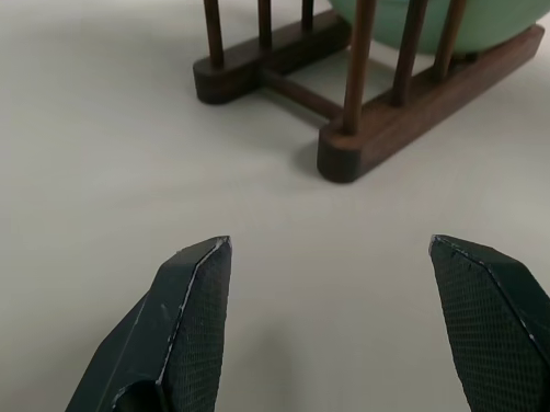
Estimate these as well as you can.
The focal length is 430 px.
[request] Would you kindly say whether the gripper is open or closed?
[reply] Open
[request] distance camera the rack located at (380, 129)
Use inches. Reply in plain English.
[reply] The camera is separated from the rack located at (380, 129) by 7.7 in.
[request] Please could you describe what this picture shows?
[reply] Two dark, textured gripper fingers are held apart over a pale surface, with a dark wooden rack holding a rounded green object at the top.
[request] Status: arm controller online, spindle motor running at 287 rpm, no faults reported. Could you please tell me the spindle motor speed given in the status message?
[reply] 287 rpm
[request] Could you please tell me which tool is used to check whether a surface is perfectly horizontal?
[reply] A spirit level
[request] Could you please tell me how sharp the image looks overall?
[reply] Somewhat soft and slightly blurry
